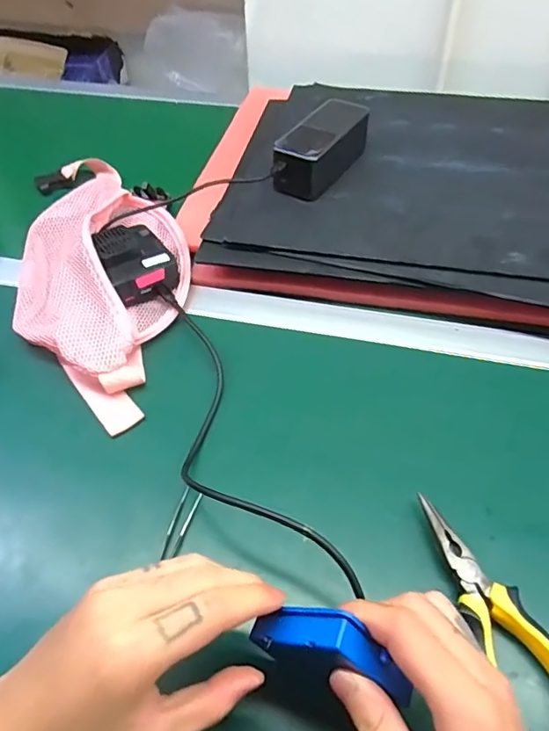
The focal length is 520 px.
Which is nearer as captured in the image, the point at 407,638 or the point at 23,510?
the point at 407,638

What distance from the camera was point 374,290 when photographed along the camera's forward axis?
19.18 inches

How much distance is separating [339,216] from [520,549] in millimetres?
339

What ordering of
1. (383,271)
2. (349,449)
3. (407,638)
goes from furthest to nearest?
(383,271) → (349,449) → (407,638)

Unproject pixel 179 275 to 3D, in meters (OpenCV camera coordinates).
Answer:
(-0.095, -0.091, 0.522)

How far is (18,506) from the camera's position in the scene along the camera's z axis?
381 millimetres

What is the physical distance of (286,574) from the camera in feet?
1.16

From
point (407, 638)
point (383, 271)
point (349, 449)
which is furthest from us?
point (383, 271)

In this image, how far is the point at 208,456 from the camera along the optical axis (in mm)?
405

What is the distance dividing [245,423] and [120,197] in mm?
315

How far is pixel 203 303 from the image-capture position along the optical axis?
1.662 ft

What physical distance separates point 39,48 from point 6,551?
1.44 meters

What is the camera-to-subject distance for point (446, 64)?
0.94 m

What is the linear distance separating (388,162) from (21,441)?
0.47 meters

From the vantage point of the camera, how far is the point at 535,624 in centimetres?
31.7

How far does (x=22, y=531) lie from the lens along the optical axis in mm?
371

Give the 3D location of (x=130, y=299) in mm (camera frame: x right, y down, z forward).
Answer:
(-138, -64, 497)

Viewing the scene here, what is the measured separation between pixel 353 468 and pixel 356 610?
173 millimetres

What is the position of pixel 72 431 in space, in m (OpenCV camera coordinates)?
(-0.162, 0.053, 0.417)

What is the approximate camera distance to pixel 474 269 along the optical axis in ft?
1.56

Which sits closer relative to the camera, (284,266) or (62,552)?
(62,552)

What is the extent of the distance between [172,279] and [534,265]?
34.3 centimetres

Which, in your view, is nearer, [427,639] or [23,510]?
[427,639]
